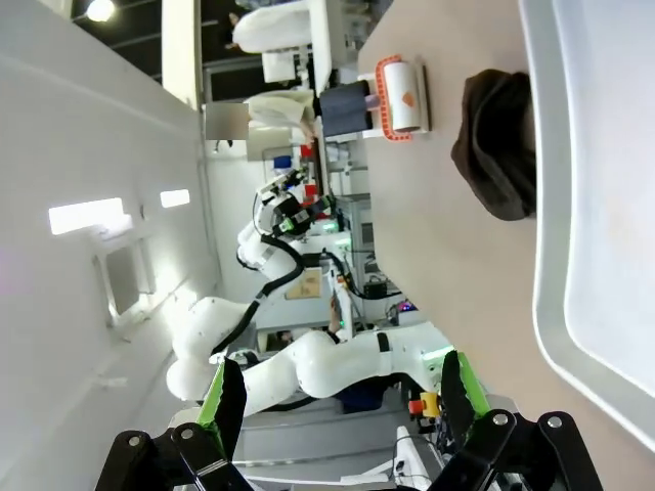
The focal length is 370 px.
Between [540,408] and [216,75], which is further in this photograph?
[216,75]

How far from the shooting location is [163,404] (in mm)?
3133

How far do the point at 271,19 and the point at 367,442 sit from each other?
4191 mm

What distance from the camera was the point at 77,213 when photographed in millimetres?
2219

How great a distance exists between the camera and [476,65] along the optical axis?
1.195 feet

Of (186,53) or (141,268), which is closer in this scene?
(141,268)

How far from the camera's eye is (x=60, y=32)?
182.0 centimetres

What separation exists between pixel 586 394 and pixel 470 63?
1.199ft

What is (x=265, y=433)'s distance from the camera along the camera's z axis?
3.71m

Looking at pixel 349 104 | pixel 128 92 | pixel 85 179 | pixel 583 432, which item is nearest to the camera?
pixel 583 432

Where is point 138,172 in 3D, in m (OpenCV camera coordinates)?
(-1.877, -0.797, 3.250)

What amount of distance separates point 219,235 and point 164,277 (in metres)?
1.71

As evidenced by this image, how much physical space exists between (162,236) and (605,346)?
4029 millimetres

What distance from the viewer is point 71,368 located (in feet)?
6.29

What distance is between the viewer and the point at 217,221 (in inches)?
206.79

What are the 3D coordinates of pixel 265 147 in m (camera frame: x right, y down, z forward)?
(-0.949, -1.543, 5.211)

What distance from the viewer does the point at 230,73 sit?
4800mm

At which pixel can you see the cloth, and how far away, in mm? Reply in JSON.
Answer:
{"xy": [496, 143], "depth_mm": 299}
